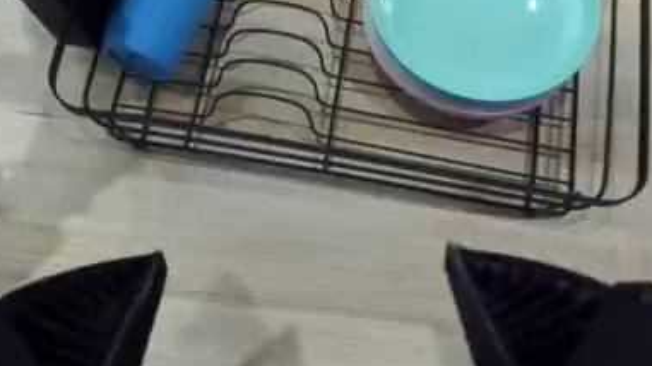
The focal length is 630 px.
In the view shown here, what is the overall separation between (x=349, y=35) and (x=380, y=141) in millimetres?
99

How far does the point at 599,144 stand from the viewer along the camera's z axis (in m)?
0.523

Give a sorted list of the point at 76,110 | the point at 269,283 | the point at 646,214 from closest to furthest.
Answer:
the point at 76,110 → the point at 269,283 → the point at 646,214

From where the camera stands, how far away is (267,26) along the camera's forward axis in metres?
0.538

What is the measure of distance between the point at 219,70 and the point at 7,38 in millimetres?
183

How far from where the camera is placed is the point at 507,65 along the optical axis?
481mm

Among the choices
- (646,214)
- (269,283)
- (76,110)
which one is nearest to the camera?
(76,110)

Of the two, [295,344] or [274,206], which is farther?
[274,206]

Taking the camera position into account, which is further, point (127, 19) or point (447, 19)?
point (447, 19)

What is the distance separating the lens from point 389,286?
473mm

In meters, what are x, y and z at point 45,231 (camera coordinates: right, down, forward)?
(-0.215, 0.037, 0.469)

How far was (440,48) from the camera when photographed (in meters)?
0.481

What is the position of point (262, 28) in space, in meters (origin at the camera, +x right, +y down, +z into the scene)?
(-0.054, -0.132, 0.537)

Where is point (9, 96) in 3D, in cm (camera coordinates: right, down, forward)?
(-25.9, -7.1, 50.3)

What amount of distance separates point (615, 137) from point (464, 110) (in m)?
0.148

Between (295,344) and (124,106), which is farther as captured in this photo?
(124,106)

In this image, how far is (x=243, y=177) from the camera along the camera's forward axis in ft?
1.622

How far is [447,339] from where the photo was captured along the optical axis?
462 mm

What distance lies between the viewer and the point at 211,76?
0.519m

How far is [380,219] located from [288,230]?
72 millimetres

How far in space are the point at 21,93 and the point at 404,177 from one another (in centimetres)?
31.9

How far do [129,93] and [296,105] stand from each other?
13.8 centimetres

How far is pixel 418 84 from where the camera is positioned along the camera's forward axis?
1.506 feet
